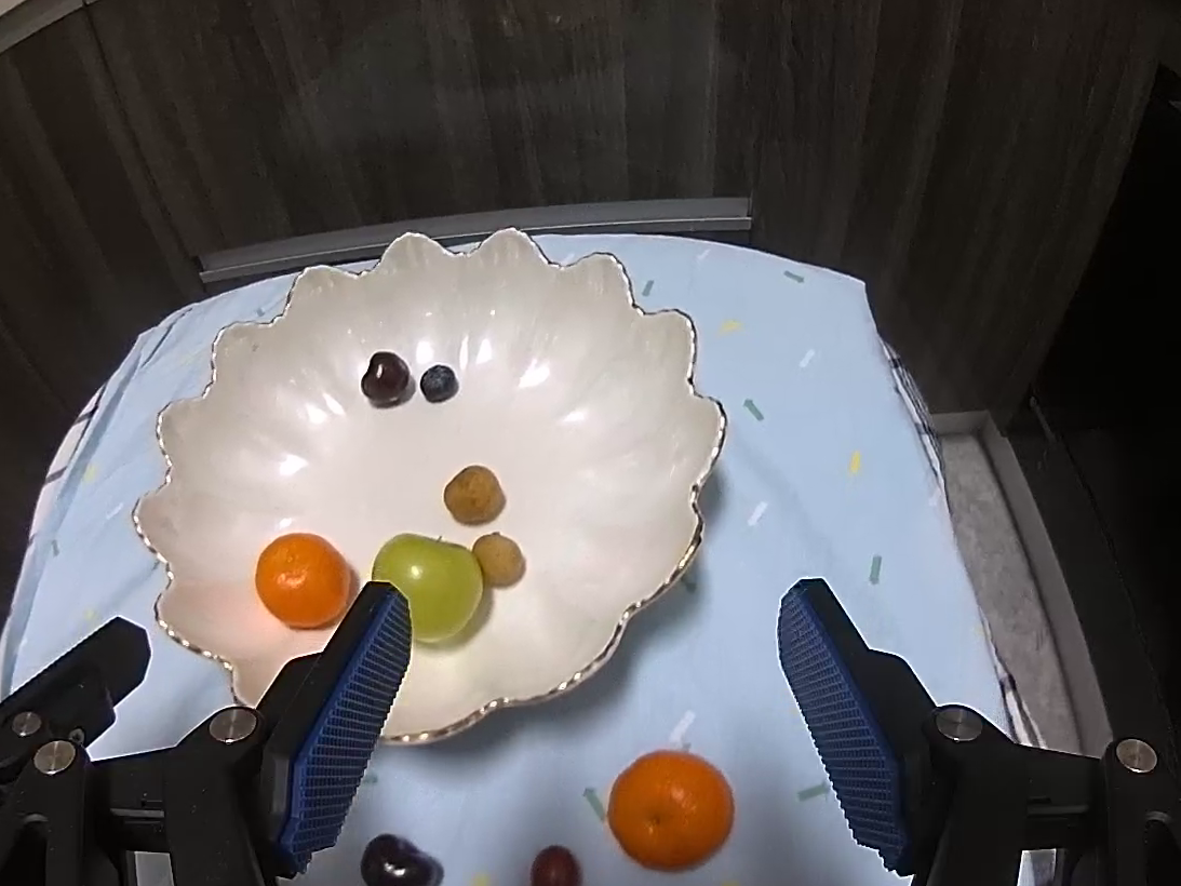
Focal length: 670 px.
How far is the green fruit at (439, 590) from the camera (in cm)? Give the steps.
Actual size ≈ 4.8 cm
Edges: (400, 534), (464, 626)
Apparent size = √((464 − 400)² + (626 − 534)²) = 112 px
Depth = focal length × actual size ÷ apparent size = 670 × 4.8 ÷ 112 = 28.7 cm
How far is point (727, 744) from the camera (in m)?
0.252
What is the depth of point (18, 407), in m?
0.685
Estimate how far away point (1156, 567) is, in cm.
49.7
